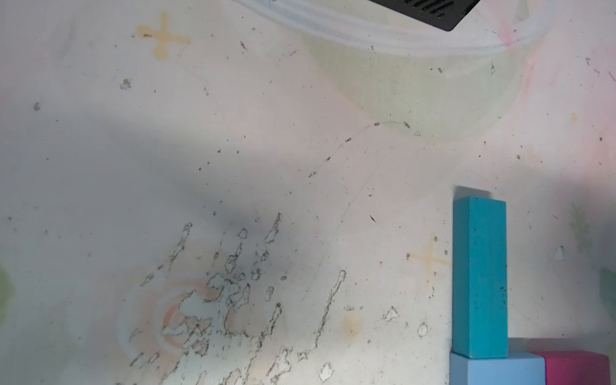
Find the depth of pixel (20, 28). 15.0 cm
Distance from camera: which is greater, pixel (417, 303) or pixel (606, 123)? pixel (606, 123)
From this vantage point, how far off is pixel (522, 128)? 21.1 cm
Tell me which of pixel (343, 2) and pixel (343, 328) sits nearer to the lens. pixel (343, 328)
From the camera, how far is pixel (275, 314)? 15.0 cm
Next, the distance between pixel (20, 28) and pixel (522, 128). 29.0 cm
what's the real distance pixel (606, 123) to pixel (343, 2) 23.2 cm
